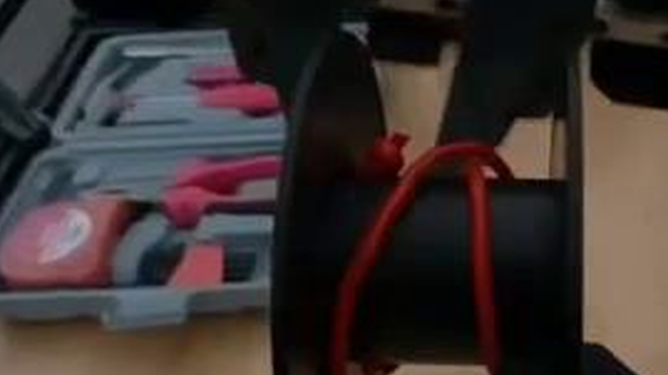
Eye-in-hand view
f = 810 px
1. I'd like the distance from the camera to the surface at (53, 321). (in cm) Number only.
45.8
2. Say which is nearer to the lens: the surface at (410, 73) or the surface at (594, 296).
surface at (594, 296)
3. Going by depth from the camera, is the surface at (117, 162) the nearer one relative to the surface at (55, 271)? Reply YES or NO.
NO
4. dist the surface at (117, 162) to the surface at (55, 271)? (in cm) Number only.
9.7
5. Guess how far the surface at (242, 187) is from the lens. (in cm) Number only.
49.1
6. distance camera the surface at (1, 60)
(in cm) Number only.
232.4
